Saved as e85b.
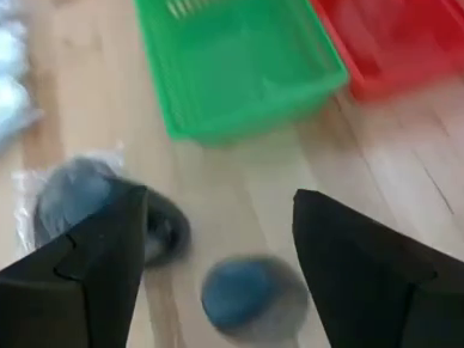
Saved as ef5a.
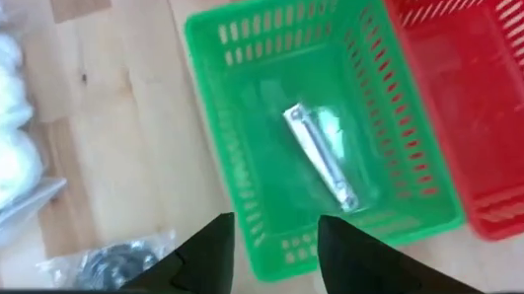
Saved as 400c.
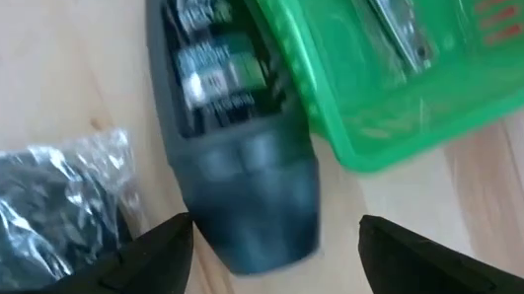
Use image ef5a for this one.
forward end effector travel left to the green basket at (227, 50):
128 mm
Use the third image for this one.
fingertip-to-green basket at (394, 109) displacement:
right 44 mm, up 35 mm, forward 22 mm
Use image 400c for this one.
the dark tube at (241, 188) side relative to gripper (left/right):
left
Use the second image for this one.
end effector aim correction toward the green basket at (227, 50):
left 23 mm, up 55 mm
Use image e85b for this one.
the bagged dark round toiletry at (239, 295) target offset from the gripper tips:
right 11 mm, down 52 mm, forward 19 mm
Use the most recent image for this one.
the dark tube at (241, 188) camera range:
93 mm
